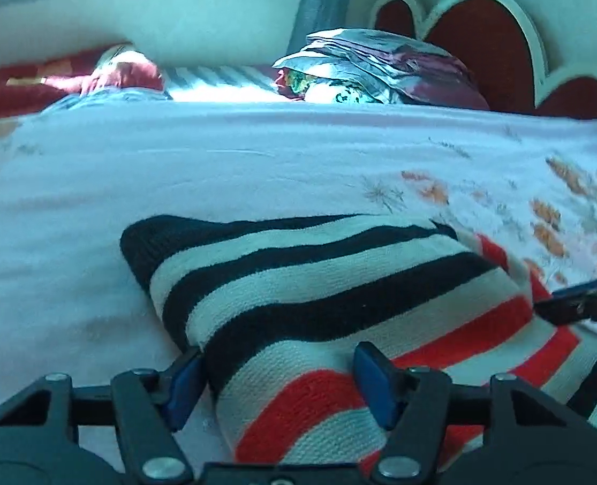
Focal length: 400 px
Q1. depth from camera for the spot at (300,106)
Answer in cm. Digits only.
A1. 46.7

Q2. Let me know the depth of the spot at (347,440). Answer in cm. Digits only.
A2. 10.3

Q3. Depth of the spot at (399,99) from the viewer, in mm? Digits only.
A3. 1095

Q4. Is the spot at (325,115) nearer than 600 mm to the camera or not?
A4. Yes.

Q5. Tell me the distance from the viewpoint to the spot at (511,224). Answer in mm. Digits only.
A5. 351

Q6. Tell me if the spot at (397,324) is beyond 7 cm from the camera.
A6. Yes.

